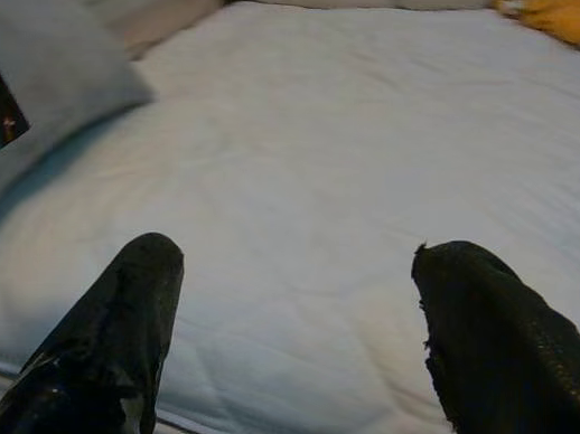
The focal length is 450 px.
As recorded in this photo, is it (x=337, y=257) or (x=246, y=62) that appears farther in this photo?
(x=246, y=62)

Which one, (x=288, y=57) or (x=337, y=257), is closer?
(x=337, y=257)

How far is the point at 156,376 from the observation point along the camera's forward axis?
0.082 meters

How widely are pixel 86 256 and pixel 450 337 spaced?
1.127 feet

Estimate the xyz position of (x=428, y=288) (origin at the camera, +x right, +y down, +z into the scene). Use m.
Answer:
(0.029, 0.015, 0.099)

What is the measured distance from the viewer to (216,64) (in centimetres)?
81.3

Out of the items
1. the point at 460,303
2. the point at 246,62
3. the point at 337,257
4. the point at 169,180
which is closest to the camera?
the point at 460,303

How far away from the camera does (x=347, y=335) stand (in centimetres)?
32.9

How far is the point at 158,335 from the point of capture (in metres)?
0.083

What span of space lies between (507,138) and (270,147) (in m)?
0.304

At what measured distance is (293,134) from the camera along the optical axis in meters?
0.570

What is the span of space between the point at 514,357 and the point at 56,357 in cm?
6.5

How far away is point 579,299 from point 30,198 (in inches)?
19.57

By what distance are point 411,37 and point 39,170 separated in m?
0.774

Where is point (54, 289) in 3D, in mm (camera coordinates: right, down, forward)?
(-188, 58, 352)

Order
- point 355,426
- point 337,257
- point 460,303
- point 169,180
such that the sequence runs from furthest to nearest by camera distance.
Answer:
point 169,180, point 337,257, point 355,426, point 460,303

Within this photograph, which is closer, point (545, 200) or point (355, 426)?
point (355, 426)

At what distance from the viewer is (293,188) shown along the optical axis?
0.463 meters

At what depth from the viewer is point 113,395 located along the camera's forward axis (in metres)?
0.061

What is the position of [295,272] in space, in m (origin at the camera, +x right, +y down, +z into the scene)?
(0.003, 0.045, 0.366)

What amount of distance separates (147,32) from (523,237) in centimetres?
80.2

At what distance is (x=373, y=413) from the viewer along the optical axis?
1.029 feet

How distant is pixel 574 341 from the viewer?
6.7 cm
